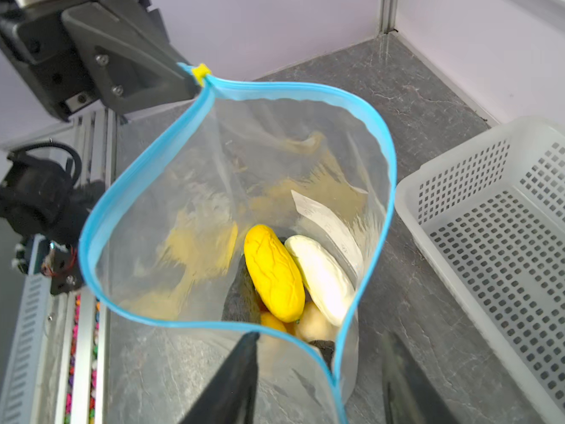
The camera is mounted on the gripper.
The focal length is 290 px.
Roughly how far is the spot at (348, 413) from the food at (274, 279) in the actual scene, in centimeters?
17 cm

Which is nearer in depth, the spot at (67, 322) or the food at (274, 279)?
the food at (274, 279)

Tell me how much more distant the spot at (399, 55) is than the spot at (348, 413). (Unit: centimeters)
29 cm

